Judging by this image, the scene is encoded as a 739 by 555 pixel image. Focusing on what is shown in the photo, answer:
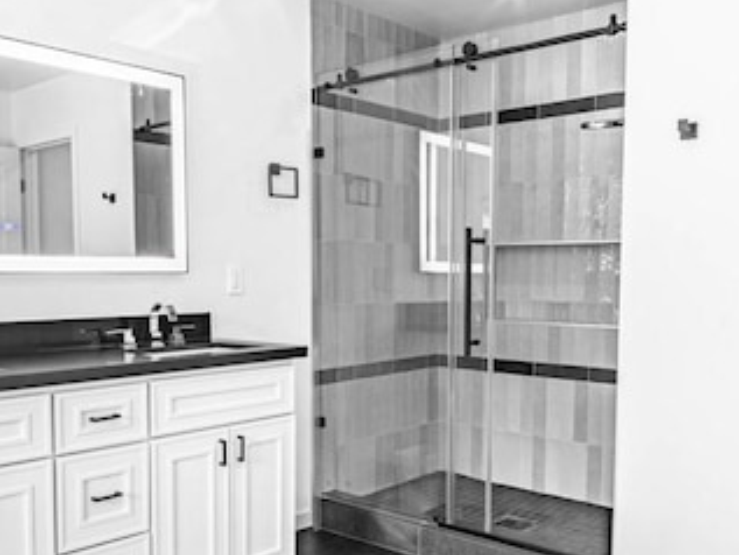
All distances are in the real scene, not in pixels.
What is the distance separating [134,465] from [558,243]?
218 centimetres

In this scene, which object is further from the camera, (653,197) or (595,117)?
(595,117)

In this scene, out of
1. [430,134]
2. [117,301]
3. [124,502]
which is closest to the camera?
[124,502]

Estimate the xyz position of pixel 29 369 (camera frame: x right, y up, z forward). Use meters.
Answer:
(-0.91, -0.25, 2.23)

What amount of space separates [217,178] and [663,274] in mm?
1693

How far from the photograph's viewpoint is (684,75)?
8.61 feet

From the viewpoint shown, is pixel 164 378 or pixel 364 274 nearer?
pixel 164 378

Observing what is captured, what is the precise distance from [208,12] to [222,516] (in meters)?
1.88

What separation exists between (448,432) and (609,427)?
0.73m

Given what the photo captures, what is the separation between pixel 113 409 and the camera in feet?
7.73

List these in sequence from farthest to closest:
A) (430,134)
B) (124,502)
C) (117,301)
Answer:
(430,134)
(117,301)
(124,502)

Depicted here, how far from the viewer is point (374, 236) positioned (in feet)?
12.3

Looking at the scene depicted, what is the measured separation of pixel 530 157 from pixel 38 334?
223cm

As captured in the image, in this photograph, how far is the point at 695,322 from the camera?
2589 millimetres

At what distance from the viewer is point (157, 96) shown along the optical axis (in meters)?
3.09

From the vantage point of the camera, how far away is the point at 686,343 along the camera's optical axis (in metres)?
2.61

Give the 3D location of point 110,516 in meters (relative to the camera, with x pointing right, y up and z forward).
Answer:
(-0.74, -0.68, 2.34)

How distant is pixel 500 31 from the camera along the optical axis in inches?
165

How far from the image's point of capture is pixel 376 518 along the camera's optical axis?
3.45 metres

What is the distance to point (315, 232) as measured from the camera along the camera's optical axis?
12.2 feet

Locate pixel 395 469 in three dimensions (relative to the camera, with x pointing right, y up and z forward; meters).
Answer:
(0.11, -0.86, 3.67)

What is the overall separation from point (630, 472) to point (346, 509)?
1326mm

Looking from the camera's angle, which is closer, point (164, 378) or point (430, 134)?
point (164, 378)
